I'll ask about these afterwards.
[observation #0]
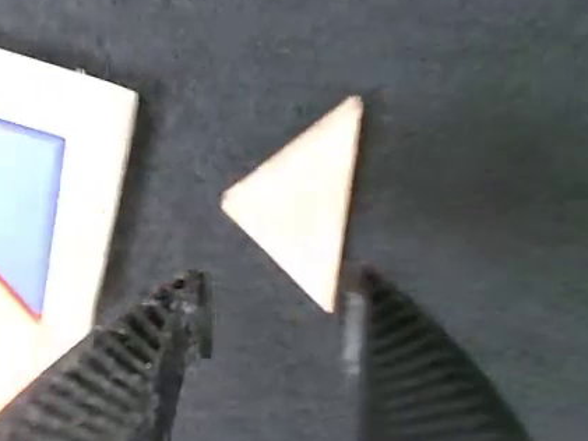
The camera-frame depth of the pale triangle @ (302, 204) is 5.6 in.
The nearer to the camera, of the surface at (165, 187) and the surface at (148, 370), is the surface at (148, 370).
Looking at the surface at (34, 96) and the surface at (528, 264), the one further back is the surface at (528, 264).
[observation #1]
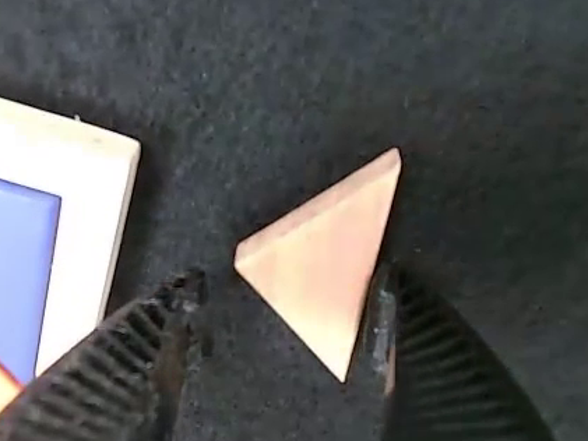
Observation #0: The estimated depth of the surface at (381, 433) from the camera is 3.5 in.
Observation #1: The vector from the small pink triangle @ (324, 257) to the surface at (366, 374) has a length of 1.4 in.
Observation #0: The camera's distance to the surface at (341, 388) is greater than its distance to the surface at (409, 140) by 1.6 in.
